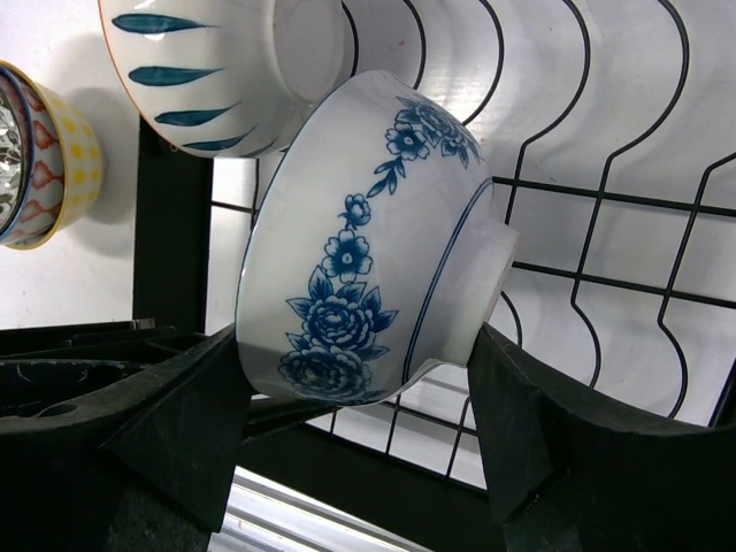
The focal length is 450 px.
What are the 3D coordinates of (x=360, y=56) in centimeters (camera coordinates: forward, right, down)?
(23.2, -0.8, -11.2)

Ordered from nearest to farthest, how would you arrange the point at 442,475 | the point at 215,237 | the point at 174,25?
the point at 174,25 → the point at 442,475 → the point at 215,237

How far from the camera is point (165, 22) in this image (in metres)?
0.15

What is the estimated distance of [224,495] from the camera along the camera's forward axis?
10.8 centimetres

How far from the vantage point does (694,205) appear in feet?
0.61

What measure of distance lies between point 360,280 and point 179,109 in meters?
0.11

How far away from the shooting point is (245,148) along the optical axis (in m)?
0.19

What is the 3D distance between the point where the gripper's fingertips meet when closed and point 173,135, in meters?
0.11

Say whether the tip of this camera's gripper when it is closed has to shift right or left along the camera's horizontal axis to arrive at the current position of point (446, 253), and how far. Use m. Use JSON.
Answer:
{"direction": "right", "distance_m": 0.023}

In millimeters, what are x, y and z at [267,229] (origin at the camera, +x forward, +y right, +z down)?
(109, -26, -11)

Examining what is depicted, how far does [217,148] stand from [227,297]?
0.13m

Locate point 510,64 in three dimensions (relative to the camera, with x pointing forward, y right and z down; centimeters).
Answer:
(20.3, 6.0, -9.4)

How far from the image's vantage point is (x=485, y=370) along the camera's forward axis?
11.0 centimetres

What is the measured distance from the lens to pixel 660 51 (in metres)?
0.18

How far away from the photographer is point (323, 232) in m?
0.11

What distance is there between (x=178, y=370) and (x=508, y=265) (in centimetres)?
8.9

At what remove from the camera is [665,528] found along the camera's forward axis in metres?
0.04

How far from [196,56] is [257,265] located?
3.62 inches

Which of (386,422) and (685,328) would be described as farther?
(386,422)

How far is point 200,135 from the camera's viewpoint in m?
0.18

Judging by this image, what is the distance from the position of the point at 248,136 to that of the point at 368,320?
0.367 feet

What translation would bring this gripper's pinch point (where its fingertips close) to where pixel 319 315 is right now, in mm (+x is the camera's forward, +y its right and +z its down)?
(-40, -9, -8)

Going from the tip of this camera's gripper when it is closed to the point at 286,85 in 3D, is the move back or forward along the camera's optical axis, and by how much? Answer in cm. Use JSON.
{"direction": "forward", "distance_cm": 2.8}

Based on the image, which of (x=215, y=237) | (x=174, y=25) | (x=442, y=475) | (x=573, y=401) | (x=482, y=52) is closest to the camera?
(x=573, y=401)

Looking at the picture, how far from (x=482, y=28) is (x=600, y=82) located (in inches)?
2.29

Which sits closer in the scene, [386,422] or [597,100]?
[597,100]
